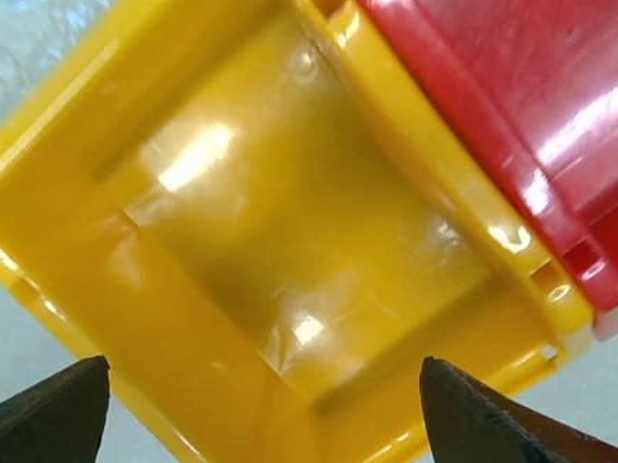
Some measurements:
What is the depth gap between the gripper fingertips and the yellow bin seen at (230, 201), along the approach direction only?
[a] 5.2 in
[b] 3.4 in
[b] 3.4 in
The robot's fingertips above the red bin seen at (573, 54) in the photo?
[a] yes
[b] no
[b] no
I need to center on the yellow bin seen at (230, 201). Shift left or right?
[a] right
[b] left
[b] left
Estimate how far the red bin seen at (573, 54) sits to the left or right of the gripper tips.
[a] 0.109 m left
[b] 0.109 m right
[b] 0.109 m right
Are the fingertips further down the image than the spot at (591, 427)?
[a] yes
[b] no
[b] no
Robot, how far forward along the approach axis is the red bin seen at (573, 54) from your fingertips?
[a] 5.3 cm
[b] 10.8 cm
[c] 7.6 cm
[b] 10.8 cm
